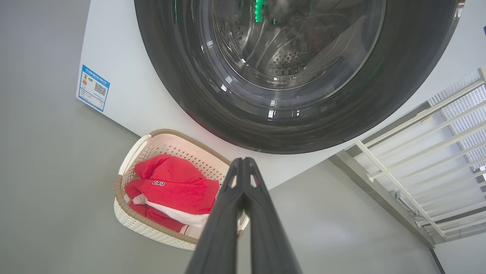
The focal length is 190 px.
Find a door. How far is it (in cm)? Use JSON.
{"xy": [182, 88], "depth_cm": 35.4}
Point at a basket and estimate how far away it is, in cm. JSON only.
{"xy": [130, 217], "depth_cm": 29.2}
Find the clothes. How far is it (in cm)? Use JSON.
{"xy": [175, 187], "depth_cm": 38.4}
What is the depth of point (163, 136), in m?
0.441
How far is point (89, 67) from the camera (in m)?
0.401
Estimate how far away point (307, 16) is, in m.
0.322
